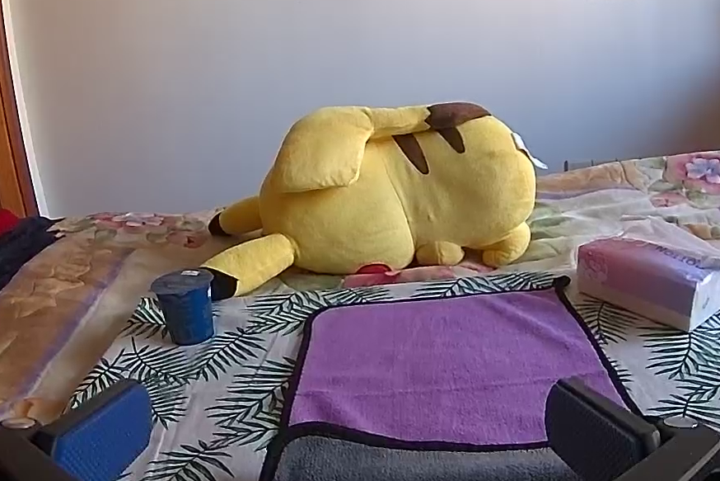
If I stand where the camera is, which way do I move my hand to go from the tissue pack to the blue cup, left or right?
left
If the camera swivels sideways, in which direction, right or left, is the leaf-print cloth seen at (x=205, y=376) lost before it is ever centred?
right
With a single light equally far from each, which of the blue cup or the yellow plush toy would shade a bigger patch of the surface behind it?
the yellow plush toy
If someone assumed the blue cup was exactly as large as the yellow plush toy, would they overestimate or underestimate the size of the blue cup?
overestimate
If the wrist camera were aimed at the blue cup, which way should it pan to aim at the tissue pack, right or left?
right
